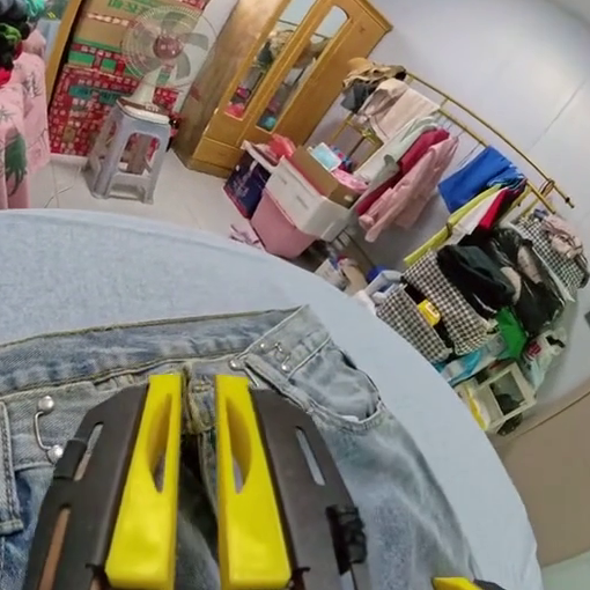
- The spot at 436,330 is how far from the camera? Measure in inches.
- It's 54.0 in away.
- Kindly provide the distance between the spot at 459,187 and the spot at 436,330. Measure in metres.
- Roughly 0.912 m.
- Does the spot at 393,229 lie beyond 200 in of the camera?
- no
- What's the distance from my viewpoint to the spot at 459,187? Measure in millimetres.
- It's 1774 mm away.
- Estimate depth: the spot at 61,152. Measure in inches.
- 69.7 in or so.
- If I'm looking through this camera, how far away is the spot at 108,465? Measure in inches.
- 2.5 in or so.
